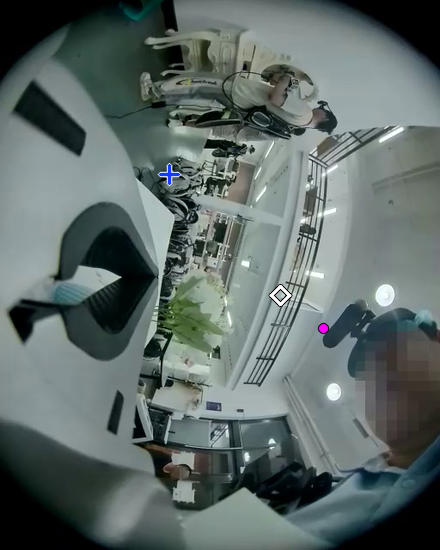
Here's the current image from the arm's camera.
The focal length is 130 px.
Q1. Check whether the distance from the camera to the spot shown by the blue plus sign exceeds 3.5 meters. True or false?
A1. false

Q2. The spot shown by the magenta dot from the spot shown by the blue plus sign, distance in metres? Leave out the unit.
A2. 5.44

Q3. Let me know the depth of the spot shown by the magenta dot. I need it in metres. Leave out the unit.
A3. 3.37

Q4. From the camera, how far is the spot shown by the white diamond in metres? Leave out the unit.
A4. 2.96

